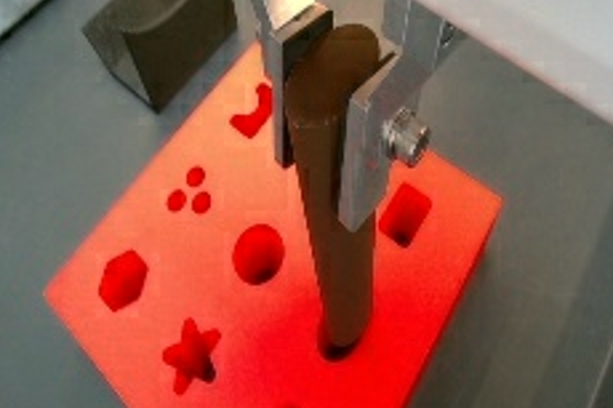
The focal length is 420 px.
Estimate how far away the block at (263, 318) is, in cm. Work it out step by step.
Actual size: about 23.0 cm
Edge pixels: (103, 222), (404, 404)
Size in pixels = sqrt((404 - 103)^2 + (404 - 222)^2) = 352 px
Distance = focal length * actual size / size in pixels = 420 * 23.0 / 352 = 27.4 cm
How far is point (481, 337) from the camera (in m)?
0.294
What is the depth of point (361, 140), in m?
0.114
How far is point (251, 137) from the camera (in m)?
0.346
